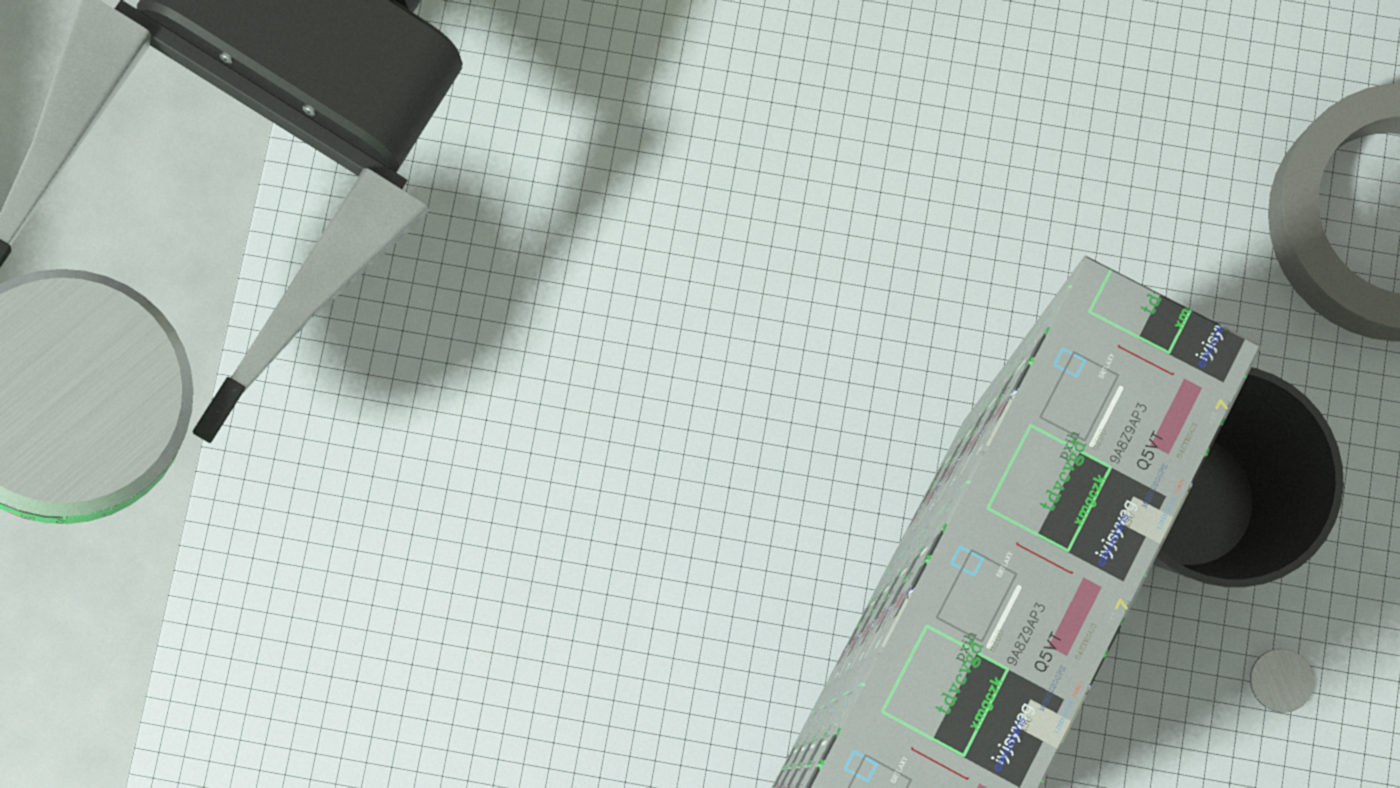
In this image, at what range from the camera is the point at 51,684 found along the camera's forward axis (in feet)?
5.44

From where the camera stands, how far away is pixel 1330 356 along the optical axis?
34.25 inches

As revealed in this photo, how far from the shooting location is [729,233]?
88.0 centimetres

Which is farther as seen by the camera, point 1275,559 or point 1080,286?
point 1275,559

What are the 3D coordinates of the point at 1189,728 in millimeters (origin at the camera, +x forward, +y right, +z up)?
(842, 197, -135)

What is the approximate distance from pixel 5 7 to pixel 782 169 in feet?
3.60

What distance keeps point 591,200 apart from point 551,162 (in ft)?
0.08

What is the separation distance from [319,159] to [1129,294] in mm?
417

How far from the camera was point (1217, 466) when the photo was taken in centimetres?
85.8

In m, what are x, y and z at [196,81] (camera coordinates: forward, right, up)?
(1.747, -0.421, 0.261)

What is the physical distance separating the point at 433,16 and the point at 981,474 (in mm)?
416

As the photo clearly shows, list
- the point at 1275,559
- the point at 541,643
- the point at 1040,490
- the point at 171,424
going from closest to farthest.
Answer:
the point at 1040,490 < the point at 171,424 < the point at 1275,559 < the point at 541,643

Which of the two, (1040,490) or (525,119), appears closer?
(1040,490)

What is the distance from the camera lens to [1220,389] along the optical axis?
1.907 feet

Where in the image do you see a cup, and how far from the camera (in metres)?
(1259, 491), 0.848 metres

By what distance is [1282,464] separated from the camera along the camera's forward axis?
2.707ft

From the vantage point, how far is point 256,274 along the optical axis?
0.88 metres

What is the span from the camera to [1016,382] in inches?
23.39
